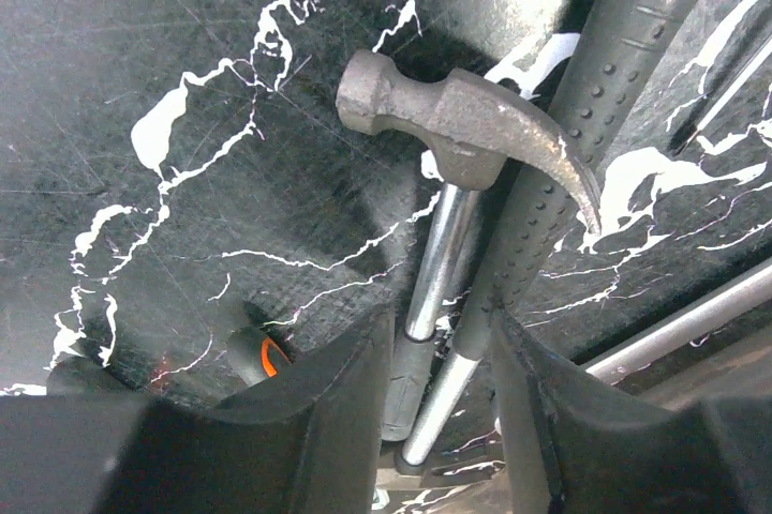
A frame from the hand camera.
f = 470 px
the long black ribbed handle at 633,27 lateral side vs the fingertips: Right
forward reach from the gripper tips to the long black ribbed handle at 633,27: 1.5 cm
